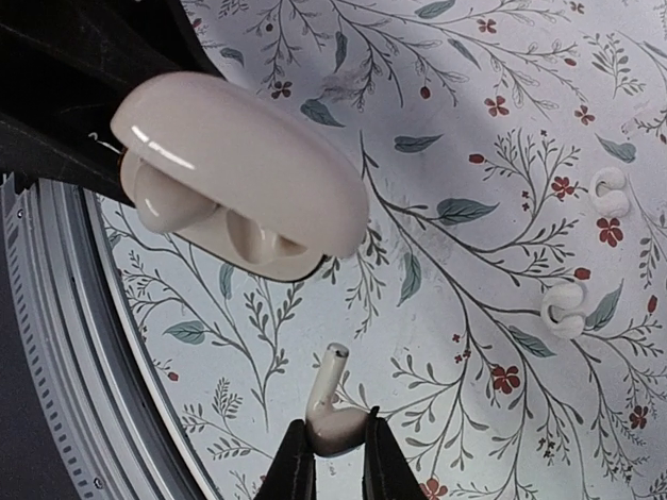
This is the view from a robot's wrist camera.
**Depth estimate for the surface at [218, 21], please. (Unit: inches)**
Approximately 9.7 inches

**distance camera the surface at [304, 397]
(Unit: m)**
Approximately 0.185 meters

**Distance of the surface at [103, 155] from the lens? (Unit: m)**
Approximately 0.079 meters

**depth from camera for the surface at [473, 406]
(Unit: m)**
Approximately 0.162 meters

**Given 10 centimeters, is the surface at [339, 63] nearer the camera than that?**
No

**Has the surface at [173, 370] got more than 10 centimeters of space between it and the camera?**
Yes

